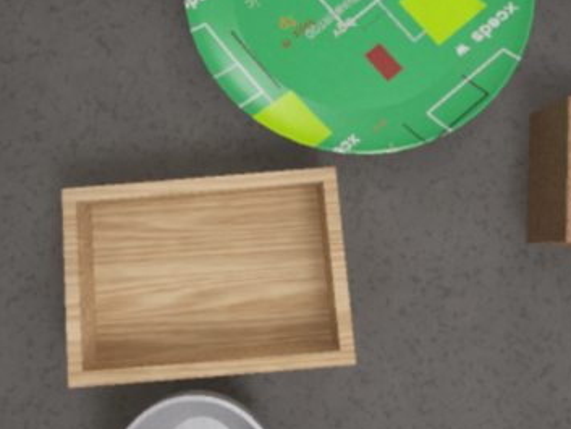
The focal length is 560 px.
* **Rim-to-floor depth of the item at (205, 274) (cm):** 3.7 centimeters
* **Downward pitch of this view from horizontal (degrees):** 85 deg
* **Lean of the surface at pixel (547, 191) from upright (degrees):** 0 deg
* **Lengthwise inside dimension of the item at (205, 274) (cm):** 16.2 centimeters
